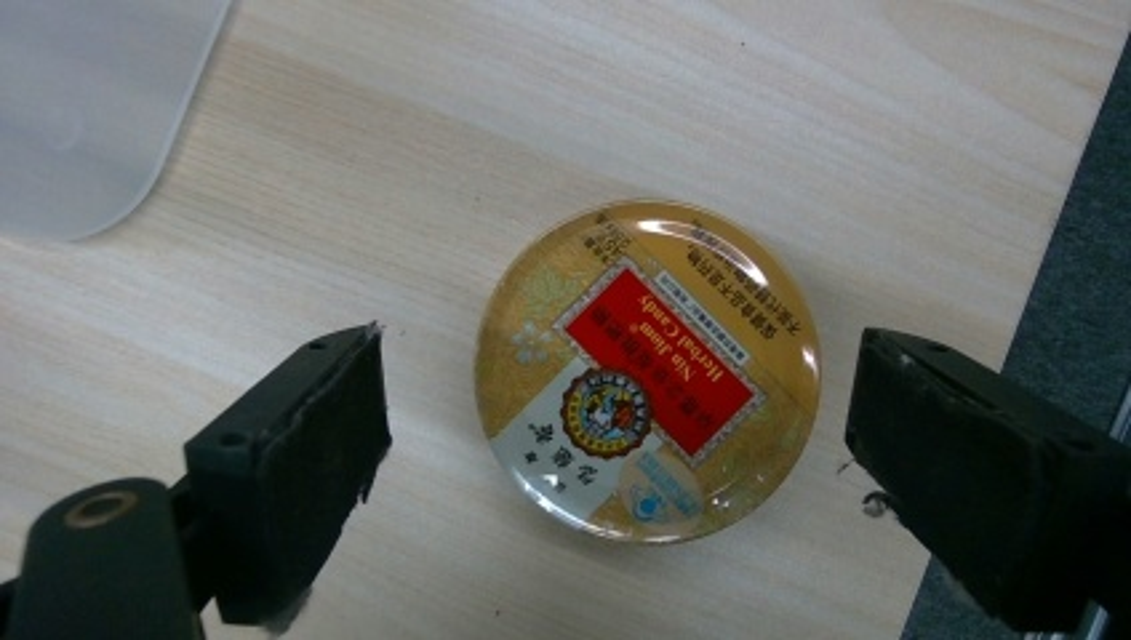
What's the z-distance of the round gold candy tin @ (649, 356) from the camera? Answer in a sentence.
The distance from the camera to the round gold candy tin @ (649, 356) is 11.7 centimeters.
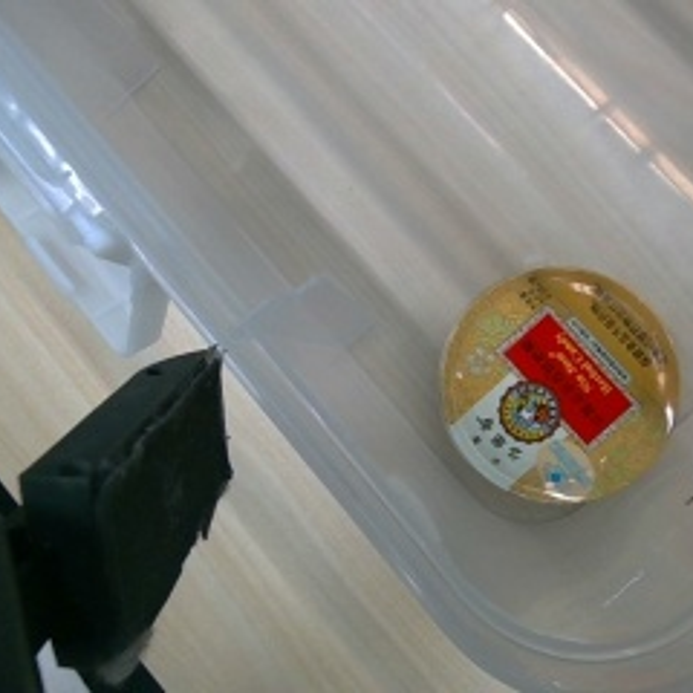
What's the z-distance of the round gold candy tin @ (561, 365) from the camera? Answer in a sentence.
The distance from the camera to the round gold candy tin @ (561, 365) is 17.9 centimeters.
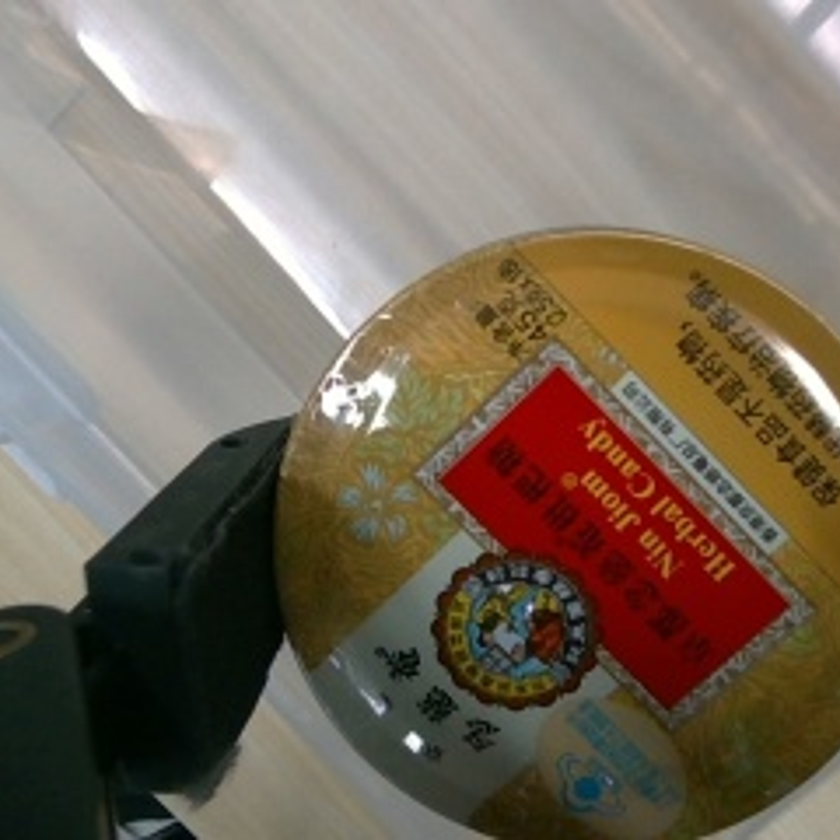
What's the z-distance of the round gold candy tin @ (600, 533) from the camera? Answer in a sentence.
The distance from the camera to the round gold candy tin @ (600, 533) is 7.8 centimeters.
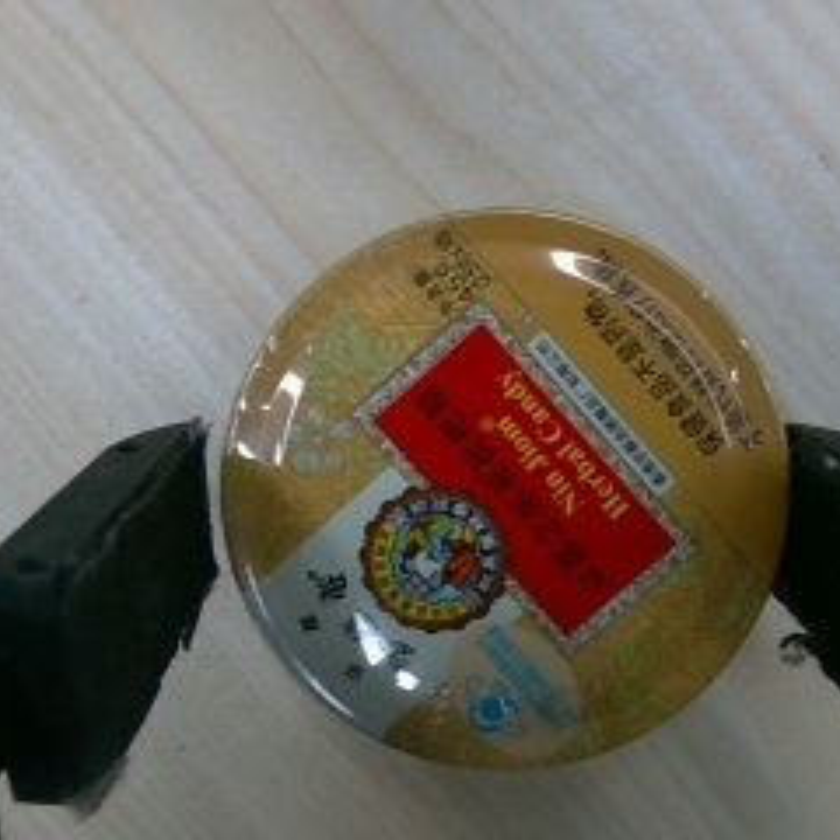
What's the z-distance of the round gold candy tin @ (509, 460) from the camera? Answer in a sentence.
The distance from the camera to the round gold candy tin @ (509, 460) is 8.8 centimeters.
